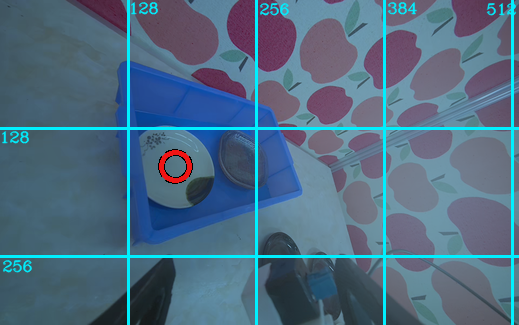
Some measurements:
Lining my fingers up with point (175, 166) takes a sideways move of 149 mm left.
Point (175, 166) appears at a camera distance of 346 mm.
